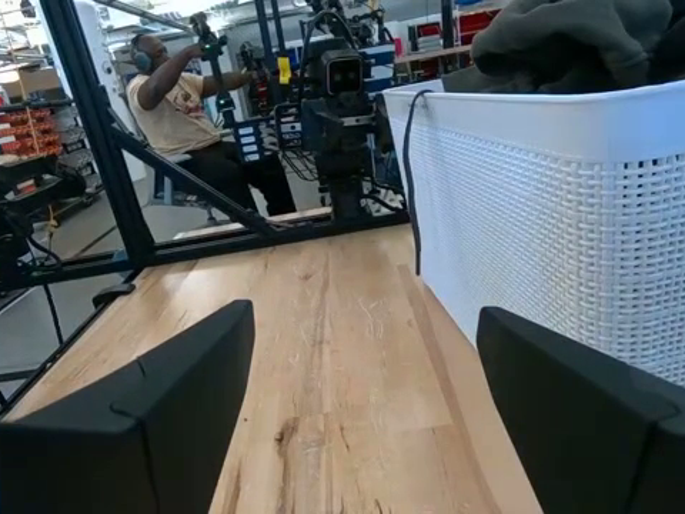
> Say how much deeper point x=303, y=107 sits than point x=263, y=443. (in mm)
224 mm.
> Tell me how far into the scene point x=665, y=383 sits, measured from the camera. (in mm)
71 mm.
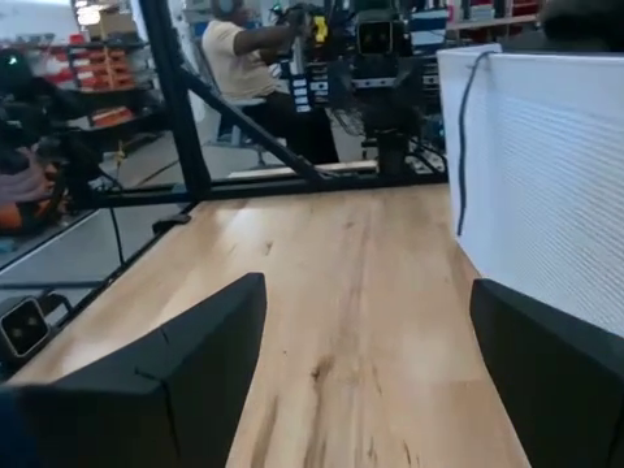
> Say how much deeper point x=623, y=147 sits than point x=482, y=317. (in mm)
84 mm.
> Tell me how far into the scene point x=252, y=128 sits, measured from the camera. (in mm)
764 mm.
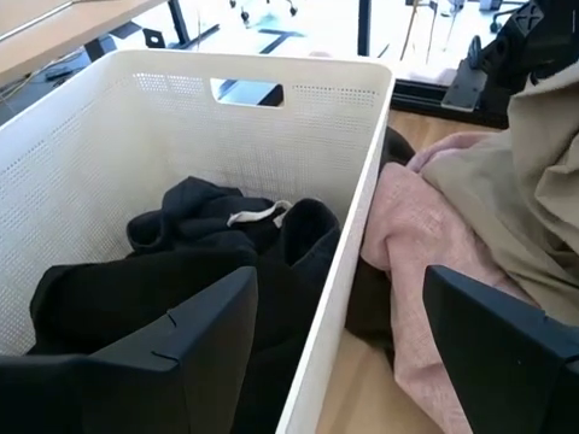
> Tell me how far into the scene the bin seen at x=306, y=133 sits, measured from the camera. (in mm)
392 mm.
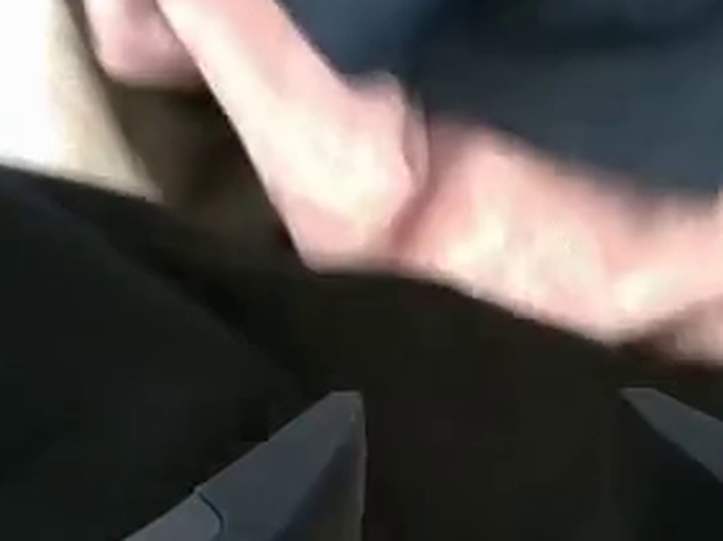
> Tell me how far into the scene point x=376, y=190 sits, measured from the camera. (in mm)
230 mm.
